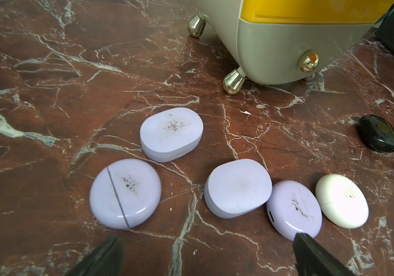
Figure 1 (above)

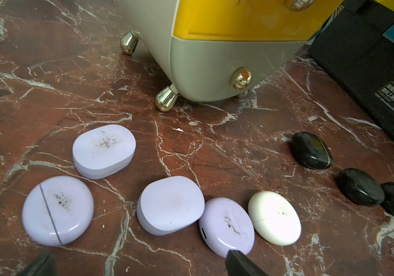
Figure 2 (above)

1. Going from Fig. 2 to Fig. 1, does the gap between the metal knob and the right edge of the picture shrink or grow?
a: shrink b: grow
a: shrink
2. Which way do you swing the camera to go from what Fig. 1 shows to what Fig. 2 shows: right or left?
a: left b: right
b: right
